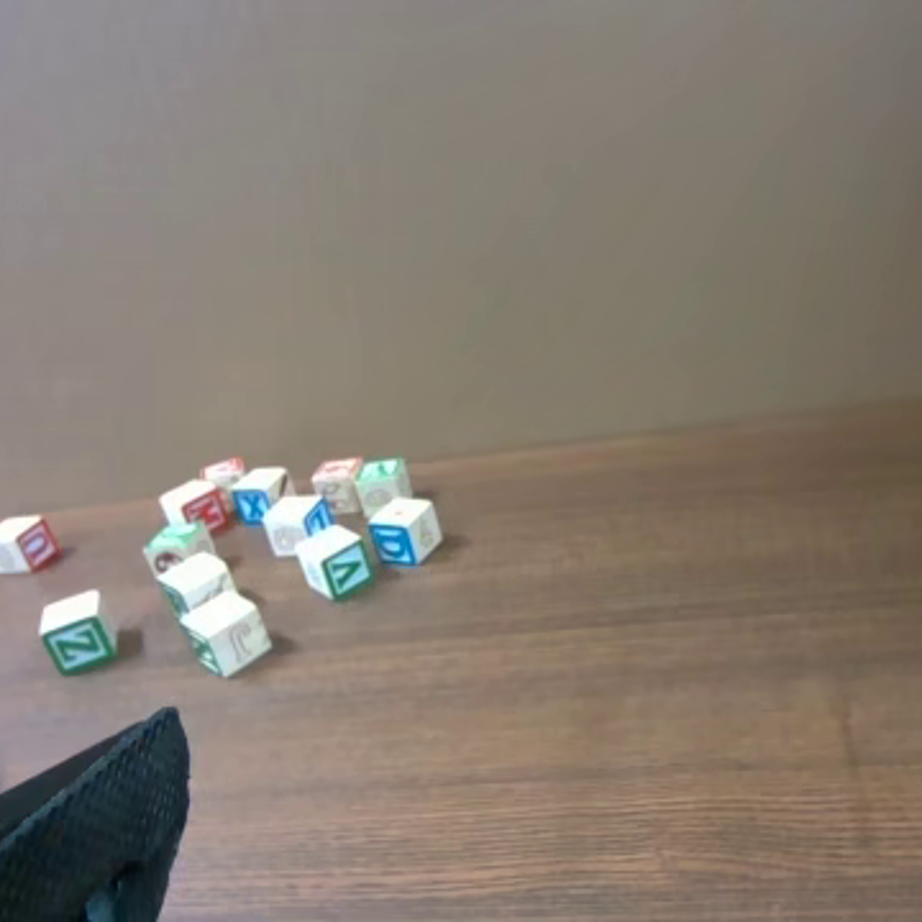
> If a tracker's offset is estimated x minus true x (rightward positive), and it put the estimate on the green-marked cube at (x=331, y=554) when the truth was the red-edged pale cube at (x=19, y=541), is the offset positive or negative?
positive
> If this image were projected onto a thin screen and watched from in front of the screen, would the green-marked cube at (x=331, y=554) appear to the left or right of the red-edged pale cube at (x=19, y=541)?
right
